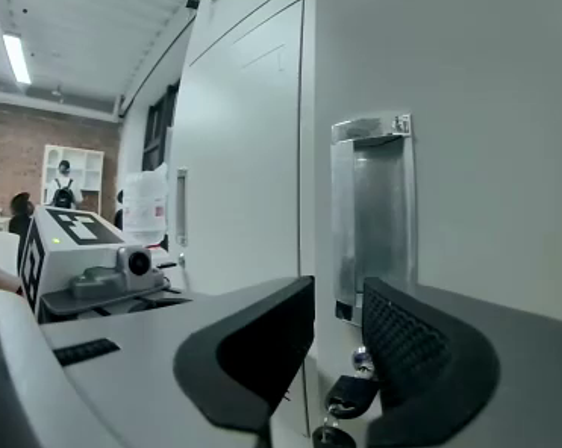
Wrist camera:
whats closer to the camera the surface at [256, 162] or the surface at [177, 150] the surface at [256, 162]
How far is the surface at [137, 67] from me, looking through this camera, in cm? 252.2 cm
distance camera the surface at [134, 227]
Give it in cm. 133.4 cm
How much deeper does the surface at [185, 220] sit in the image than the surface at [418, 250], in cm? 21.6 cm
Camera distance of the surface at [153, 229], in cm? 138.9 cm
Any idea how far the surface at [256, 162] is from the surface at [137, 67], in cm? 364.9 cm
